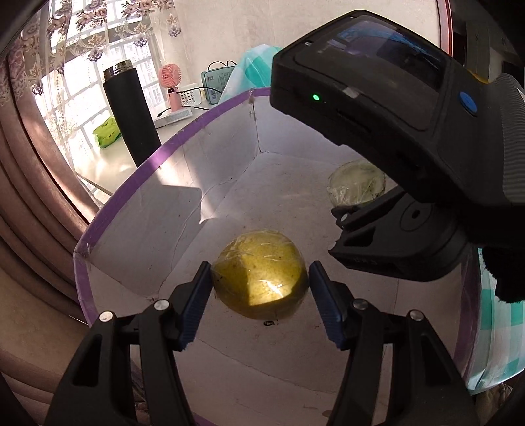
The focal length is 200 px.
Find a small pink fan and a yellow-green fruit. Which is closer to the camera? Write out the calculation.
Small pink fan: pixel (170, 76), depth ≈ 48.4 cm
Yellow-green fruit: pixel (259, 274), depth ≈ 9.9 cm
Compare the depths: 9.9 < 48.4
Closer to the camera: yellow-green fruit
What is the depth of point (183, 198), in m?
0.214
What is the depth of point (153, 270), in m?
0.186
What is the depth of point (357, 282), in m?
0.176
